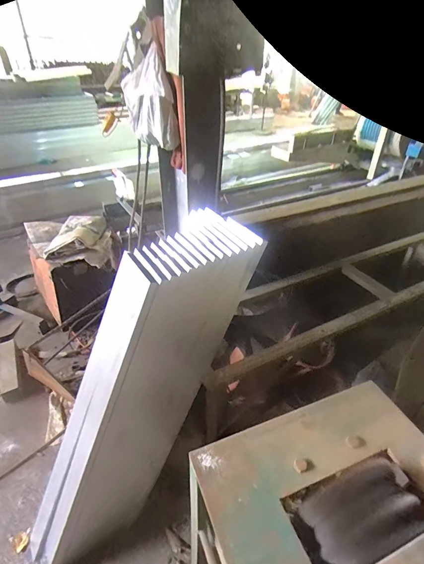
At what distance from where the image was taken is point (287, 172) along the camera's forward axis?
258.5 centimetres

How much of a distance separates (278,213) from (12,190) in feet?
6.00

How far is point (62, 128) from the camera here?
1.85m

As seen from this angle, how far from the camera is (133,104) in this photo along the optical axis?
92.5cm

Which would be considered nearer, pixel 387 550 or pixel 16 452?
pixel 387 550

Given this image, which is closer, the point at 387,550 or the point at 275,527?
the point at 387,550

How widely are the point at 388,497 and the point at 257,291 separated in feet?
2.56

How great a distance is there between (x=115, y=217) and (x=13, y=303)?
0.87 metres

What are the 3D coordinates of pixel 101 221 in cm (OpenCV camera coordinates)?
(-63.7, -34.6, 183.9)

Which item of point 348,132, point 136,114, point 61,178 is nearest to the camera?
point 136,114

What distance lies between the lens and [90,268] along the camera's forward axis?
160.9 centimetres

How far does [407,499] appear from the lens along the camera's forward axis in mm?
540

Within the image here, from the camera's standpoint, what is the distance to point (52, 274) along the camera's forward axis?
5.272ft

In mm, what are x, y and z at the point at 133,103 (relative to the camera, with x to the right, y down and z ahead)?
(-227, -514, 923)

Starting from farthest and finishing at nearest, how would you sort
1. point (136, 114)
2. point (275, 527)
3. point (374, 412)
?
point (136, 114), point (374, 412), point (275, 527)

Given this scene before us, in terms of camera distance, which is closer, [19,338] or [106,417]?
[106,417]

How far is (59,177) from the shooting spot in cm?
220.0

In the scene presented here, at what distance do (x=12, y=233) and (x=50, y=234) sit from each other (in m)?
0.93

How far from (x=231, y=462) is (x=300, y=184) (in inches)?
96.69

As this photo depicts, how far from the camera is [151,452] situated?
0.97 m

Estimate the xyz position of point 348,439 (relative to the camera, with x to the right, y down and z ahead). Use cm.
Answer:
(28.6, 33.1, 67.3)

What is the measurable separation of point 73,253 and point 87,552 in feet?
3.77

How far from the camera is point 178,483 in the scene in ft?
3.78
